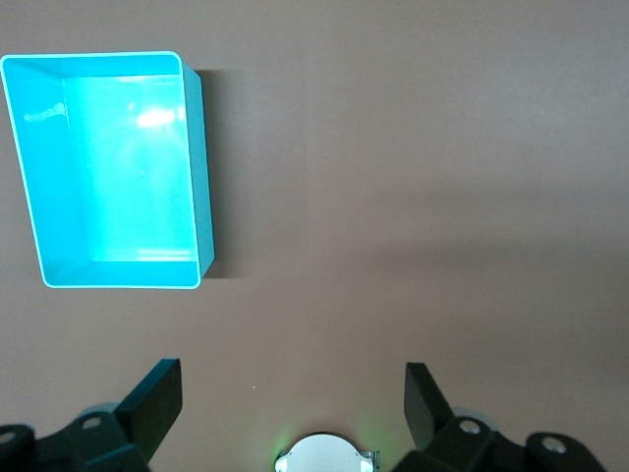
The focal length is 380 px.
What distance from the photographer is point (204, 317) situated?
67.5 cm

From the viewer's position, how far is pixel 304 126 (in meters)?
0.590

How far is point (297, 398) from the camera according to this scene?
70.9 centimetres

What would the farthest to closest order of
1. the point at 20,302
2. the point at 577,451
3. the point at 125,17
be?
the point at 20,302
the point at 125,17
the point at 577,451

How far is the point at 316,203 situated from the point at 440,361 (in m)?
0.360

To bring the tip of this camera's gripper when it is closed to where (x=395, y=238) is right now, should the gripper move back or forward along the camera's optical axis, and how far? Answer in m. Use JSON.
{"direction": "forward", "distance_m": 0.463}

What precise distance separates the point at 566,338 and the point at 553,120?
0.372 meters

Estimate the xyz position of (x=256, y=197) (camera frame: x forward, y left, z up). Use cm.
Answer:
(62.0, 10.0, 7.0)

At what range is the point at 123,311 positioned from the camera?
678 mm

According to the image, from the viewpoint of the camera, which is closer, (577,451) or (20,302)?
(577,451)

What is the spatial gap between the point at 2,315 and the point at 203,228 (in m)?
0.439

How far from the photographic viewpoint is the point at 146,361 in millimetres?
701

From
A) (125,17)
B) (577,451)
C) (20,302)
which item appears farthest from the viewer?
(20,302)

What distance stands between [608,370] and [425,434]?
75.0cm

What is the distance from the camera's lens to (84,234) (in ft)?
2.126

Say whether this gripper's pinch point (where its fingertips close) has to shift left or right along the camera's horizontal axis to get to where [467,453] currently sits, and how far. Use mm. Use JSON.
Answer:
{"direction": "right", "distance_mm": 48}

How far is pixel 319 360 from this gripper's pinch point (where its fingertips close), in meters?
0.546

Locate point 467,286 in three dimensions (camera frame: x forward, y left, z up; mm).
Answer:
(643, -253, -79)

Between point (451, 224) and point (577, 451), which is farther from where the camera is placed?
point (451, 224)

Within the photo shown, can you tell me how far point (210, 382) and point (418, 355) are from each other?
1.260ft

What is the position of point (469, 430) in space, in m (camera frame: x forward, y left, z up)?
(0.103, -0.041, -0.052)

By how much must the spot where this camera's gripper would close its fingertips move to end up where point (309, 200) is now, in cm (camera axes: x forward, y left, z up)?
(45.3, 0.3, 12.7)

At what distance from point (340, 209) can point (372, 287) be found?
0.476 feet

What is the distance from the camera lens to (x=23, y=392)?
72.7 cm

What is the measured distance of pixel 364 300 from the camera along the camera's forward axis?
0.656 meters

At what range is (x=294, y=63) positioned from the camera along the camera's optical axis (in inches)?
22.37

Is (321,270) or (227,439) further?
(227,439)
